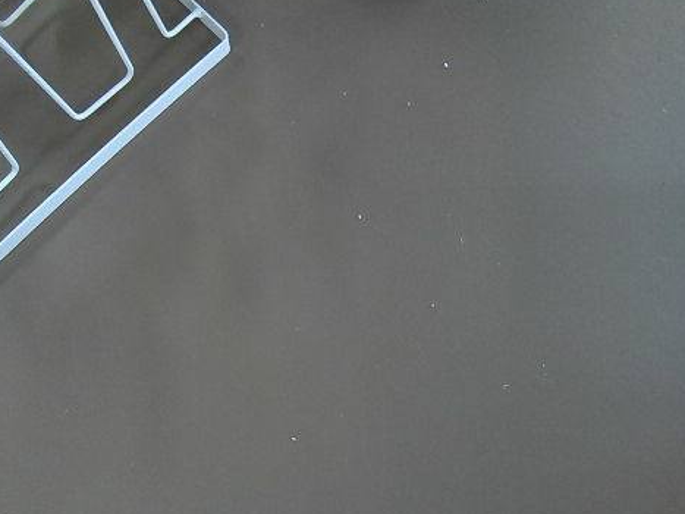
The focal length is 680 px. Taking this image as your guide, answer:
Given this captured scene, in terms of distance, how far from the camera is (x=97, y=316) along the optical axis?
375 millimetres

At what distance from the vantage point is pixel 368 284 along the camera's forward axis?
0.392m

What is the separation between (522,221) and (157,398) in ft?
0.765

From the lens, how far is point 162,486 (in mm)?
357

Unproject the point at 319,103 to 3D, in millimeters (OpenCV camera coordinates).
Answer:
(-14, -92, 416)

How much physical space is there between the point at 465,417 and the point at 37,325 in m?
0.244

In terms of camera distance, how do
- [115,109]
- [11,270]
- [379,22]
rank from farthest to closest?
[379,22] → [115,109] → [11,270]

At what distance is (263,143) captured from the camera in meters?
0.407

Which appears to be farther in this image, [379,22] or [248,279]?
[379,22]

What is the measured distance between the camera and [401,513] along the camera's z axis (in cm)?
36.4

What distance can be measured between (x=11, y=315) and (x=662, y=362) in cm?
36.9

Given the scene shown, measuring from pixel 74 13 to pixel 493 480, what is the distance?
0.369m

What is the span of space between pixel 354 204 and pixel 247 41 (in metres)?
0.122

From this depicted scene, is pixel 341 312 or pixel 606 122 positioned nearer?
pixel 341 312

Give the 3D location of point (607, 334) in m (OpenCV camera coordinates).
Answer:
(0.151, 0.044, 0.397)

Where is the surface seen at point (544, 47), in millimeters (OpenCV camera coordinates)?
(124, -129, 437)

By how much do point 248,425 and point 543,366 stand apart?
16.9 cm

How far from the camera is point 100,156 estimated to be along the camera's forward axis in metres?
0.393

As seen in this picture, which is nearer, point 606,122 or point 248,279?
point 248,279

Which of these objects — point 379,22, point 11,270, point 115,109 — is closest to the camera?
point 11,270

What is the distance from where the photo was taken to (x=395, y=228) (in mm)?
401

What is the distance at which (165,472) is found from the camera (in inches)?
14.12

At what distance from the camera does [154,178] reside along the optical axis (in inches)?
15.61
